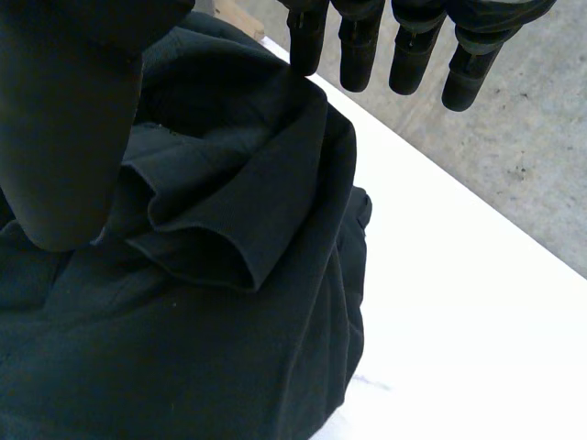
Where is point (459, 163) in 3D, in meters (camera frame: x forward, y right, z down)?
(0.641, 0.302, -0.095)

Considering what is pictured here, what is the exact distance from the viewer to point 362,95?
71.6cm

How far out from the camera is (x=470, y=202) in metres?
0.577

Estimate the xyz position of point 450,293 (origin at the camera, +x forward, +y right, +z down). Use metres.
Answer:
(0.349, 0.156, 0.075)

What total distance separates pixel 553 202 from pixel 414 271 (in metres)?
0.384

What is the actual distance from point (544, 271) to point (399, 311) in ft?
1.122

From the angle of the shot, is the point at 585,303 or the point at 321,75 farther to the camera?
the point at 321,75

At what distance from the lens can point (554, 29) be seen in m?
0.516

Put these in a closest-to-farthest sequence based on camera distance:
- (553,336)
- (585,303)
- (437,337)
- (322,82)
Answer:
(437,337), (553,336), (585,303), (322,82)

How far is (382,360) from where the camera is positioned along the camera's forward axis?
25.6cm

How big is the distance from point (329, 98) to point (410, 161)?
0.658 feet

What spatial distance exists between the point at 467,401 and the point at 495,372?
0.055m

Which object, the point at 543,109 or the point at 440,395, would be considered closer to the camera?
the point at 440,395

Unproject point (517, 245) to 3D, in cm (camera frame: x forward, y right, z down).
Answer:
(53.3, 33.8, 4.2)

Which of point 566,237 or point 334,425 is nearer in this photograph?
point 334,425

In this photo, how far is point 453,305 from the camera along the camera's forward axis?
1.108 ft

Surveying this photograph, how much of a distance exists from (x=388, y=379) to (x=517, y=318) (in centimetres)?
21.5

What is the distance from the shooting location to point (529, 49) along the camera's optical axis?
1.765ft

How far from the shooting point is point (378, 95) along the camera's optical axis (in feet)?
2.290

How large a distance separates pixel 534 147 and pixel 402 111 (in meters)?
0.226

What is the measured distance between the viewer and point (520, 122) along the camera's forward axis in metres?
0.570

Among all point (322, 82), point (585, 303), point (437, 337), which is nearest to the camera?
point (437, 337)

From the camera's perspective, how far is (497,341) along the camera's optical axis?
12.95 inches
